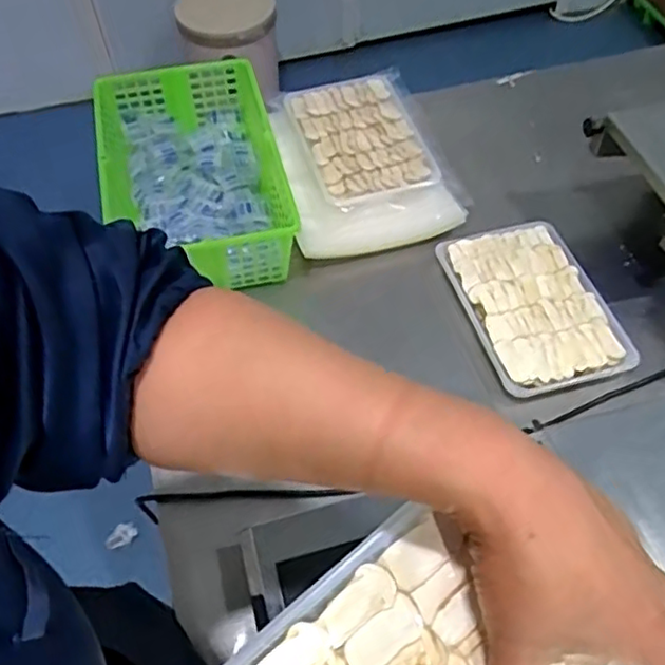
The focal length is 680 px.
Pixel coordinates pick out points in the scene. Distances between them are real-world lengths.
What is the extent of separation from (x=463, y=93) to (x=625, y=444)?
2.070ft

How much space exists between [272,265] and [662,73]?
0.735m

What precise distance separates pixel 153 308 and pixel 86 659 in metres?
0.125

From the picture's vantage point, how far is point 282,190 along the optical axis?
808 mm

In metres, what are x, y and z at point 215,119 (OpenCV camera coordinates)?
(-0.164, -0.299, 0.955)

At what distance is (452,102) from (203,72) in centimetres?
36.1

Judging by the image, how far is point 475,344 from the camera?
752mm

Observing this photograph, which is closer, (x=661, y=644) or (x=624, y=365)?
(x=661, y=644)

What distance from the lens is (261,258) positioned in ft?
2.520

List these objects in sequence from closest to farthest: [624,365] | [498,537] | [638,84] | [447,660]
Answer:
[498,537], [447,660], [624,365], [638,84]

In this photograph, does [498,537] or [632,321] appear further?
[632,321]

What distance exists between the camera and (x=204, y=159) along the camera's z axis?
0.909m

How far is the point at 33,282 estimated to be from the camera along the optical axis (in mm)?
245

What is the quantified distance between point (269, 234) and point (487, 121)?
0.427m

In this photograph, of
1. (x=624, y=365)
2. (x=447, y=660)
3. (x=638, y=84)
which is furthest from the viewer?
(x=638, y=84)

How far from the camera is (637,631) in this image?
27.4 cm

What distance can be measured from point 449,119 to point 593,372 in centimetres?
43.0

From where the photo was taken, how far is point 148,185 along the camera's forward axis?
89.2 centimetres

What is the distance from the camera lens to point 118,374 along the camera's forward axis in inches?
10.19

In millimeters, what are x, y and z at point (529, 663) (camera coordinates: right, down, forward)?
(82, 138, 284)

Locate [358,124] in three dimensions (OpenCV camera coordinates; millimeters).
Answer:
(35, -285, 929)

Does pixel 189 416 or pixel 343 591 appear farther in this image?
pixel 343 591

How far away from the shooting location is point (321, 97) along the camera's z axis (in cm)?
95.1
